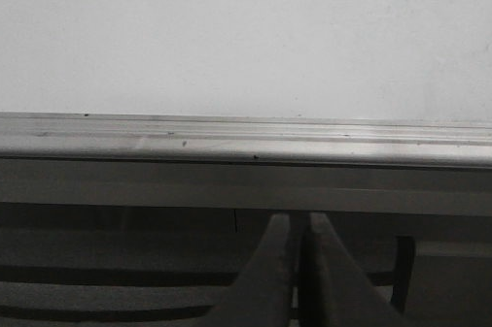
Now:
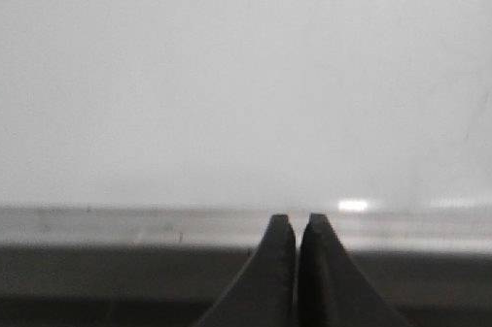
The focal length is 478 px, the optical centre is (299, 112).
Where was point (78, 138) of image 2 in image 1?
[72, 40]
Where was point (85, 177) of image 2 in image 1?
[81, 81]
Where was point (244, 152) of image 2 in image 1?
[249, 57]
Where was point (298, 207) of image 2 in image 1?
[304, 114]
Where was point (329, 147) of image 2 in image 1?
[339, 52]
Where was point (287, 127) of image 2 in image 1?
[294, 31]
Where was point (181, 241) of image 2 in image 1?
[184, 147]
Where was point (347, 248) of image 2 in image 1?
[356, 157]
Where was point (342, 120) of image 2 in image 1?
[354, 24]
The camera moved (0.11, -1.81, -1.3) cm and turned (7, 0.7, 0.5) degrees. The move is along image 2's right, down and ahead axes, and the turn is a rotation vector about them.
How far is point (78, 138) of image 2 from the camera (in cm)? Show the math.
Match in image 1: (72, 40)
Lens distortion: small
With the camera's turn undone = (72, 40) rotated by (-7, -0.7, -0.5) degrees = (67, 101)
Parallax in y = 101 - 138 = -37 px
Pixels from centre = 101 - 112 = -11 px
Depth = (focal length × move down - pixels from centre × move ahead) / parallax = (478 × (-1.81) - (-11) × (-1.3)) / (-37) = (-865.18 - 14.3) / (-37) = -879.48 / (-37) = 23.8 cm
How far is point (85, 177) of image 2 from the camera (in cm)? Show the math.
Match in image 1: (81, 81)
Lens distortion: small
With the camera's turn undone = (81, 81) rotated by (-7, -0.7, -0.5) degrees = (74, 141)
Parallax in y = 141 - 177 = -36 px
Pixels from centre = 141 - 112 = 29 px
Depth = (focal length × move down - pixels from centre × move ahead) / parallax = (478 × (-1.81) - 29 × (-1.3)) / (-36) = (-865.18 - (-37.7)) / (-36) = -827.48 / (-36) = 23.0 cm
